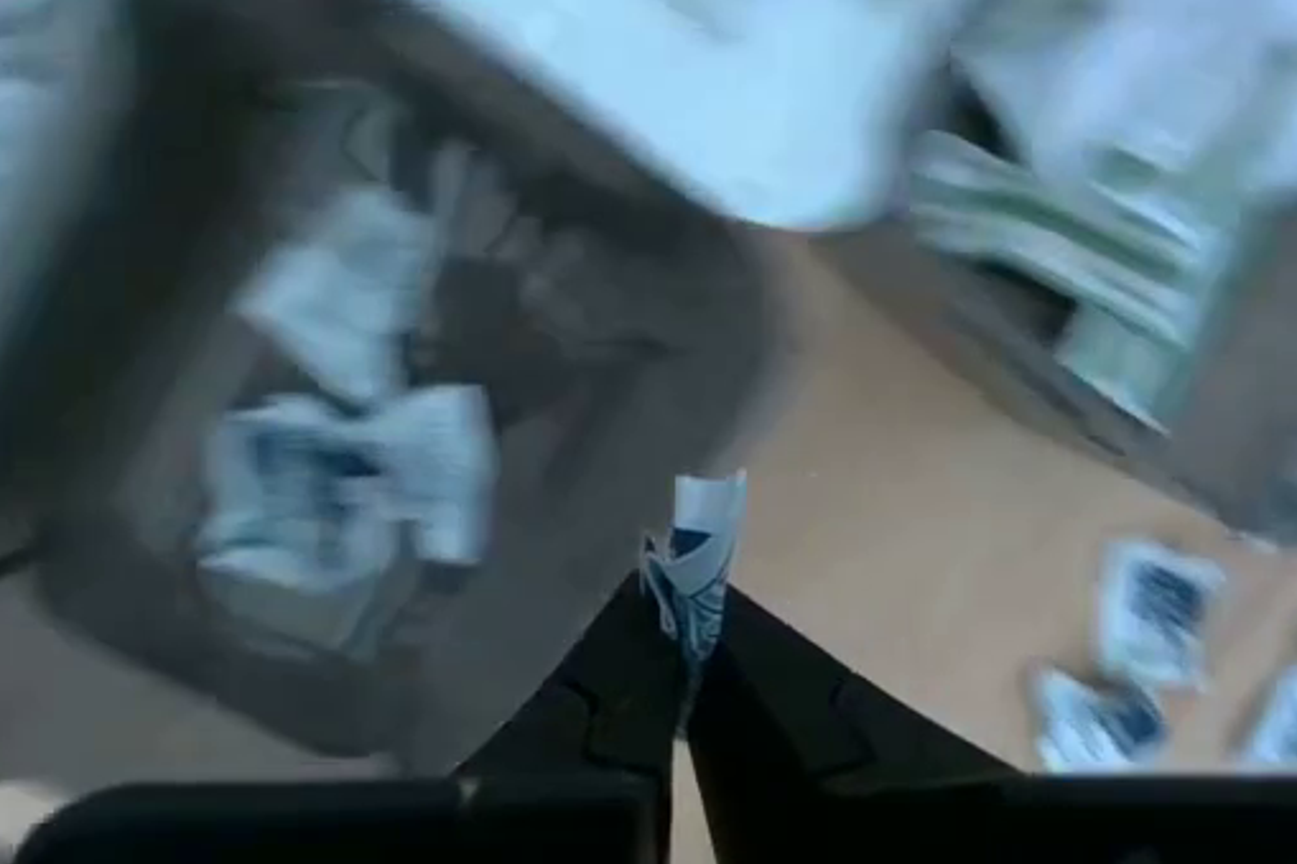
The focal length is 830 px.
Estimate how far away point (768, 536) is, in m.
0.253
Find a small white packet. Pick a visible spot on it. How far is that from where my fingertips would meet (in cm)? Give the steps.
Where the fingertips would meet: pixel (666, 598), depth ≈ 11.0 cm
Small white packet: pixel (1158, 587), depth ≈ 27.2 cm
Forward = object depth - fingertip depth = 27.2 - 11.0 = 16.2 cm
Right of the fingertips ≈ 17.9 cm
Down from the fingertips ≈ 2.5 cm
Total distance = √(forward² + right² + down²) = √(16.2² + 17.9² + 2.5²) = 24.3 cm
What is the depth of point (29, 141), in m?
0.193
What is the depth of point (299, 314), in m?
0.221
